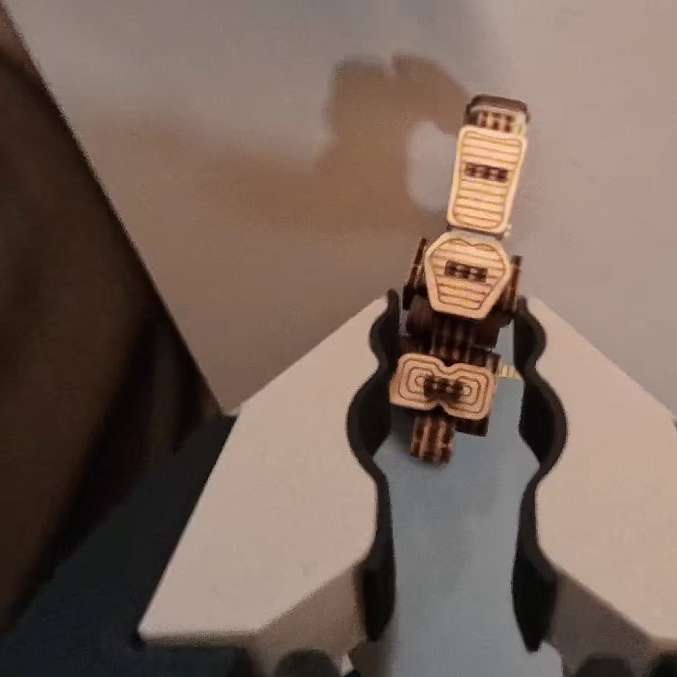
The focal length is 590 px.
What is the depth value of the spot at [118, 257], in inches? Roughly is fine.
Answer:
8
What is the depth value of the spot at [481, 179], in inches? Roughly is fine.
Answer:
5
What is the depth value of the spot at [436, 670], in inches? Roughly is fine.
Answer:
6
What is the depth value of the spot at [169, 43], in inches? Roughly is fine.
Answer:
7
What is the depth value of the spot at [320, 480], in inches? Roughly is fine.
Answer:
3
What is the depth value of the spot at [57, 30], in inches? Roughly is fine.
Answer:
7
